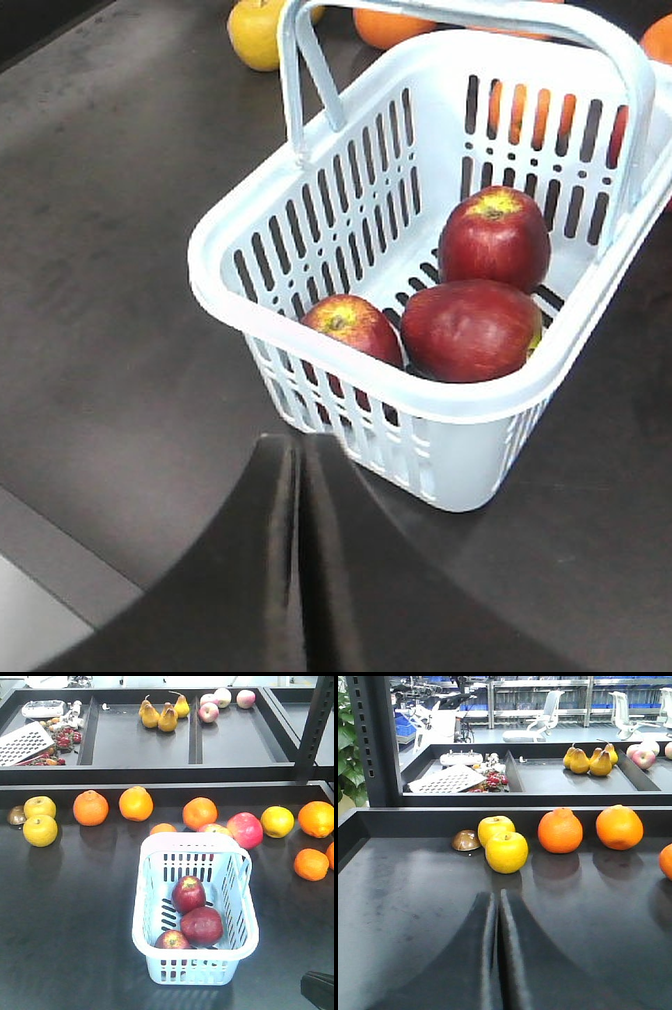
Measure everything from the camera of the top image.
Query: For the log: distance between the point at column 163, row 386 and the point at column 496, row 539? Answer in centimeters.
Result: 24.1 cm
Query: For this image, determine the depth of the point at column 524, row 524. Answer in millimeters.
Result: 392 mm
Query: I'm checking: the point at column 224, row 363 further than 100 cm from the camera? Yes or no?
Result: no
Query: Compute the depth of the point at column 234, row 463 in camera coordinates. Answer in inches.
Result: 17.2 in
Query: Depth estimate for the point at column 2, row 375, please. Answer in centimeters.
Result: 49.5 cm
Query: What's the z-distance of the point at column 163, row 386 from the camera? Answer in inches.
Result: 19.1 in
